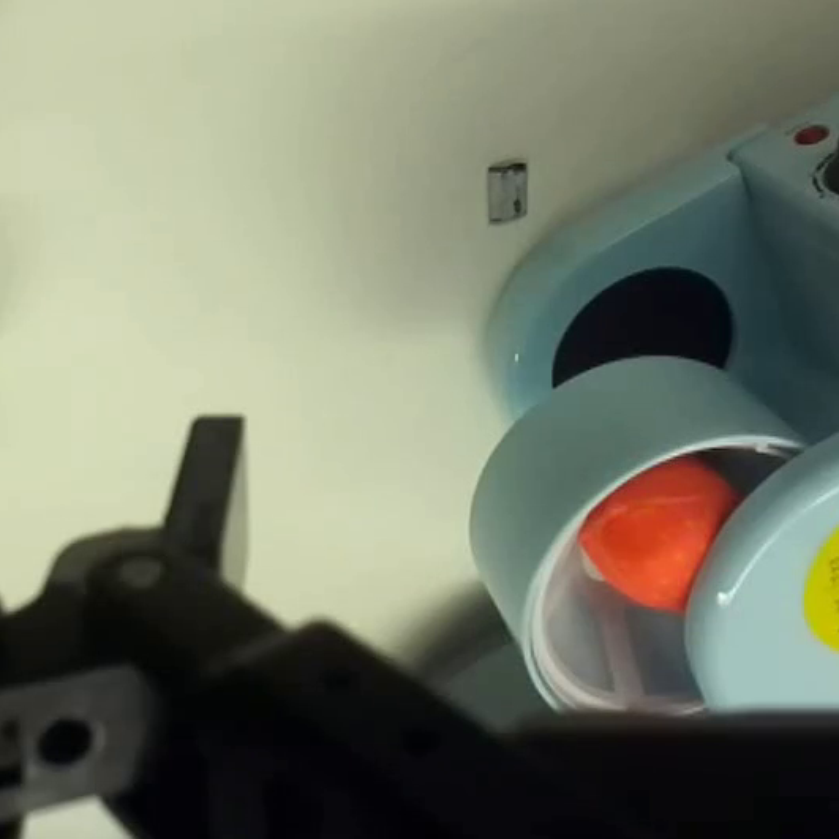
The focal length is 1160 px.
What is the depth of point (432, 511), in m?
0.573
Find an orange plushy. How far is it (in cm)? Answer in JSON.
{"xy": [659, 534], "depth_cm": 35.7}
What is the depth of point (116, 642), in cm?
10.9
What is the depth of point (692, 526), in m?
0.355
